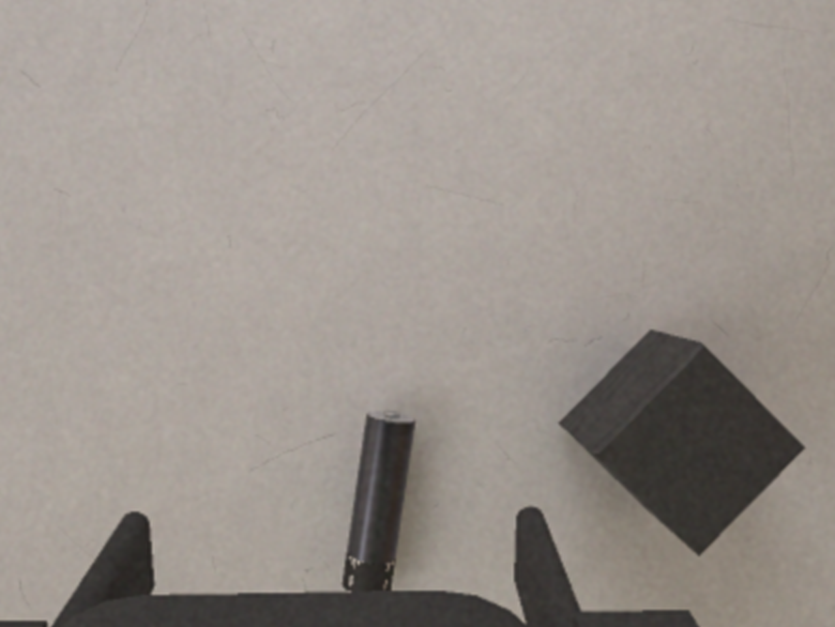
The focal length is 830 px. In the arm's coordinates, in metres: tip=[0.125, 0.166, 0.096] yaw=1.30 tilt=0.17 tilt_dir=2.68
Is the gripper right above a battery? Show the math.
Battery: at (377, 501)
Spot straight below the gripper: (344, 440)
Error right in the image ≈ 0.009 m
Error up in the image ≈ -0.014 m
Image right, in the arm's axes = (cos(yaw), sin(yaw)) = (cos(1.30), sin(1.30)) = (0.267, 0.964)
Image up, in the arm's axes = (-sin(yaw), cos(yaw)) = (-0.964, 0.267)
Move = error right * image right + error up * image up = 0.009 * (0.267, 0.964) + (-0.014) * (-0.964, 0.267) = (0.016, 0.005) m
New position = tip + move = (0.125, 0.166) + (0.016, 0.005) = (0.141, 0.171) m
Length of the move = sqrt(0.016^2 + 0.005^2) = 0.017 m
Lined up (within 0.02 m)? 0.017 < 0.02, so yes
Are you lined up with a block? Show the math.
Block: at (681, 437)
Spot straight below the gripper: (344, 440)
Error right in the image ≈ 0.084 m
Error up in the image ≈ 0.008 m
Image right, in the arm's axes = (cos(yaw), sin(yaw)) = (cos(1.30), sin(1.30)) = (0.267, 0.964)
Image up, in the arm's axes = (-sin(yaw), cos(yaw)) = (-0.964, 0.267)
Move = error right * image right + error up * image up = 0.084 * (0.267, 0.964) + 0.008 * (-0.964, 0.267) = (0.015, 0.083) m
New position = tip + move = (0.125, 0.166) + (0.015, 0.083) = (0.140, 0.249) m
Length of the move = sqrt(0.015^2 + 0.083^2) = 0.084 m
Lined up (within 0.02 m)? 0.084 >= 0.02, so no
